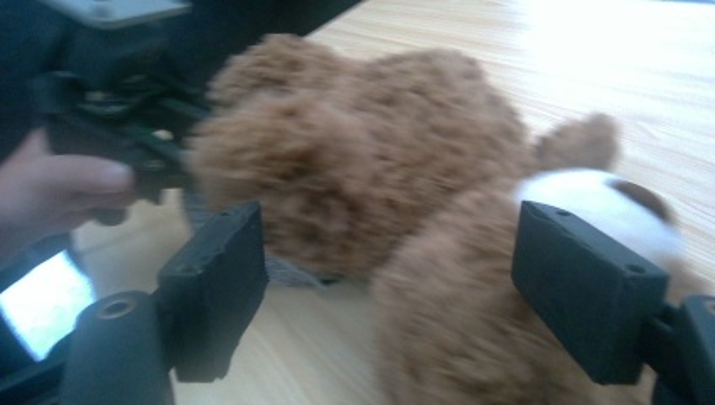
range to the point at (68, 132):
17.3 centimetres
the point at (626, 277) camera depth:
6.2 centimetres
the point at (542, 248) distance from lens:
8.5 centimetres
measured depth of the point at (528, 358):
11.6 centimetres
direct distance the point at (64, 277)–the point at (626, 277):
42.7 centimetres
